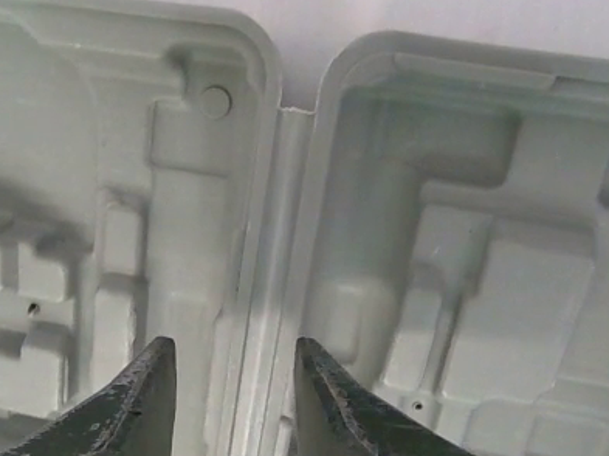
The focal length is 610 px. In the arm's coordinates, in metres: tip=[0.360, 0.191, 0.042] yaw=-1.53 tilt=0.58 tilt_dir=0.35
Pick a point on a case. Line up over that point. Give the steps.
Case: at (72, 179)
Where the gripper would land: (242, 326)
Gap right in the image ≈ -0.051 m
Gap up in the image ≈ 0.035 m
Image right, in the arm's axes = (cos(yaw), sin(yaw)) = (cos(-1.53), sin(-1.53)) = (0.041, -0.999)
Image up, in the arm's axes = (-sin(yaw), cos(yaw)) = (0.999, 0.041)
Move = gap right × image right + gap up × image up = -0.051 × (0.041, -0.999) + 0.035 × (0.999, 0.041) = (0.033, 0.052) m
Goal = tip + move = (0.360, 0.191) + (0.033, 0.052) = (0.393, 0.243) m
Length of the move = √(0.033² + 0.052²) = 0.062 m
Lined up to begin with (within 0.02 m)? 0.062 ≥ 0.02, so no
